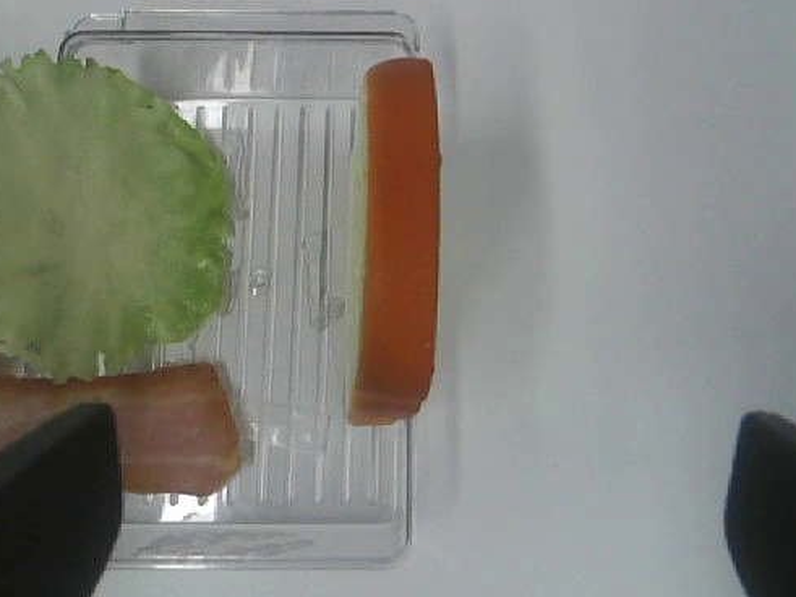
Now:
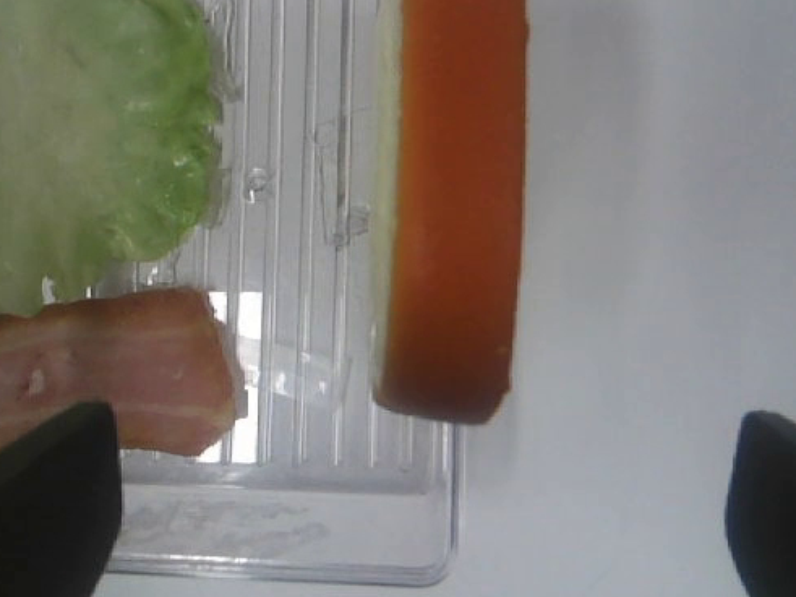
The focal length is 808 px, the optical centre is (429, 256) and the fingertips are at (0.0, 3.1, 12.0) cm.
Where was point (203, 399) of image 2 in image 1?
[214, 450]
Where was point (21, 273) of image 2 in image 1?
[85, 347]
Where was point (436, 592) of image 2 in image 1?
[395, 575]
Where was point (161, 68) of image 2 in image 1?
[189, 196]
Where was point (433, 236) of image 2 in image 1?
[387, 280]
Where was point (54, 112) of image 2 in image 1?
[112, 228]
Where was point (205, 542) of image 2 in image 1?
[217, 551]
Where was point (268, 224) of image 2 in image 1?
[267, 312]
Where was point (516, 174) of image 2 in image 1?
[434, 245]
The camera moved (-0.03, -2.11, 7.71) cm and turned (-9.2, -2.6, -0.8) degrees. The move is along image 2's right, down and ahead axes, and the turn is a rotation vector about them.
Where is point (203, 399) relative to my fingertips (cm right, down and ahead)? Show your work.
Match in image 1: (214, 450)
Lens distortion: small
Without the rotation = (214, 450) rotated by (9.2, 2.6, 0.8) degrees = (256, 313)
Shift in y = 313 − 399 = -86 px
Pixels from centre = 313 − 256 = 57 px
Depth = (focal length × move down − pixels from centre × move ahead) ÷ shift = (808 × (-2.11) − 57 × 7.71) ÷ (-86) = (-1704.88 − 439.47) ÷ (-86) = -2144.35 ÷ (-86) = 24.9 cm
Right of the camera = (x − centre x) × depth ÷ focal length = (203 − 429) × 24.9 ÷ 808 = -7.0 cm
Down from the camera = (y − centre y) × depth ÷ focal length = (399 − 256) × 24.9 ÷ 808 = 4.4 cm
From the fingertips = (right, down, depth) − fingertips = (-7.0, 4.4, 24.9) − (0.0, 3.1, 12.0) = (-7.0, 1.3, 12.9) cm
Is that point where the fingertips would close? no
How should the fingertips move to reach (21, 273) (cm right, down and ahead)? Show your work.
Match in image 1: (85, 347)
Lens distortion: small
Without the rotation = (85, 347) rotated by (9.2, 2.6, 0.8) degrees = (129, 212)
Shift in x = 129 − 21 = 108 px
Pixels from centre = 129 − 429 = -300 px
Depth = (focal length × move right − pixels from centre × move ahead) ÷ shift = (808 × (-0.03) − (-300) × 7.71) ÷ 108 = (-24.24 − (-2313)) ÷ 108 = 2288.76 ÷ 108 = 21.2 cm
Right of the camera = (x − centre x) × depth ÷ focal length = (21 − 429) × 21.2 ÷ 808 = -10.7 cm
Down from the camera = (y − centre y) × depth ÷ focal length = (273 − 256) × 21.2 ÷ 808 = 0.4 cm
From the fingertips = (right, down, depth) − fingertips = (-10.7, 0.4, 21.2) − (0.0, 3.1, 12.0) = (-10.7, -2.7, 9.2) cm
Is that point where the fingertips would close? no
